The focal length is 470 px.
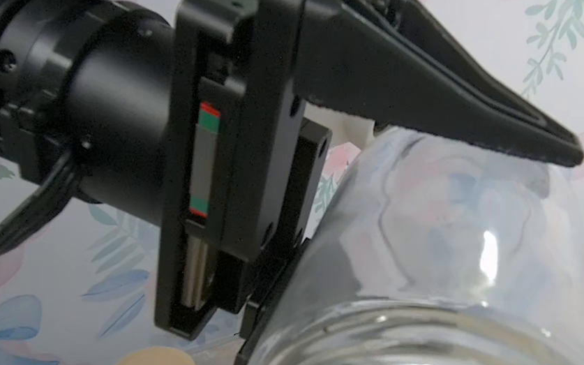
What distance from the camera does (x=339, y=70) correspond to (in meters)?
0.105

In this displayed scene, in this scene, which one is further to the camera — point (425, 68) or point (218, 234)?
point (218, 234)

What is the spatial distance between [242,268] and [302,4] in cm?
8.0

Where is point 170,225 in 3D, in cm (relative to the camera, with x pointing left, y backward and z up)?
(3.1, -13.9, -1.2)

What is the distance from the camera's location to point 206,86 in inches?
4.58

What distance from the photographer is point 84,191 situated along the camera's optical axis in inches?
6.14

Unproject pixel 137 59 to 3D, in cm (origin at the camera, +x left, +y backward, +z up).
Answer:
(3.8, -14.3, 2.9)

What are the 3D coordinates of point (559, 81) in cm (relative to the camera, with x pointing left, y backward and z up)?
(-27.8, -45.1, 10.0)

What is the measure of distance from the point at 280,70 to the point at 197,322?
8.7 cm

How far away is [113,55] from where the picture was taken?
0.471ft

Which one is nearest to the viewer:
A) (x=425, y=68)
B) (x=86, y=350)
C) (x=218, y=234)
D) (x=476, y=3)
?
(x=425, y=68)

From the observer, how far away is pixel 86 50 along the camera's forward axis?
0.472ft

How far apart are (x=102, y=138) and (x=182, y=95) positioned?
1.31 inches

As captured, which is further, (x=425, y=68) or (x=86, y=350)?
(x=86, y=350)

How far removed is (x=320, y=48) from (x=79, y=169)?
3.17 inches

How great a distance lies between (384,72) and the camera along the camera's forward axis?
0.342 feet

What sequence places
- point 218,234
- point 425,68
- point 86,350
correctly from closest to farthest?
point 425,68, point 218,234, point 86,350

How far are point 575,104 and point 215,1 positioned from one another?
446mm

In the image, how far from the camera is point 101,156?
14.4 cm

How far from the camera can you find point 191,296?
15.3 centimetres

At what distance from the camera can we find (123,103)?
0.140 m

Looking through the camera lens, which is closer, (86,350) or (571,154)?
(571,154)

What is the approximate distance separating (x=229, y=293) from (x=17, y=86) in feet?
0.248
